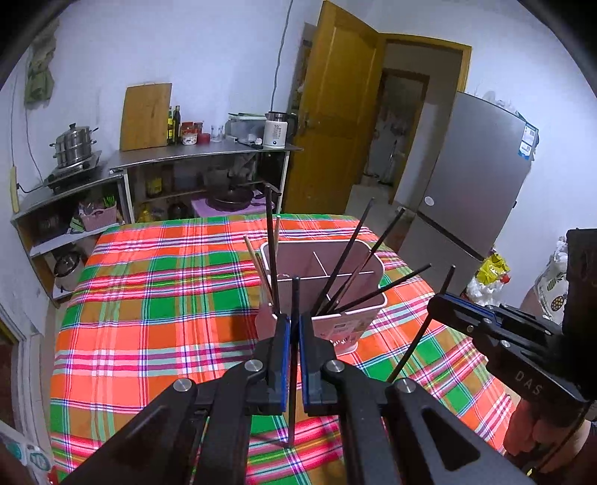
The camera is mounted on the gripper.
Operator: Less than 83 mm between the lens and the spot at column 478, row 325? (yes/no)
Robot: No.
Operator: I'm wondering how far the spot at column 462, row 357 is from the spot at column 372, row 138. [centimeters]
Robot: Roughly 368.8 cm.
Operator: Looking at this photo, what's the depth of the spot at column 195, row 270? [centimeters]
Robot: 39.0 cm, roughly.
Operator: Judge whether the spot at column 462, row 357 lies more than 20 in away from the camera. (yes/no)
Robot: No.
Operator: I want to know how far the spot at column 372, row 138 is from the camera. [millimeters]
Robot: 3178 mm or so.
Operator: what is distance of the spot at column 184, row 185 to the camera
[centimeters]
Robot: That's 138.8 cm.
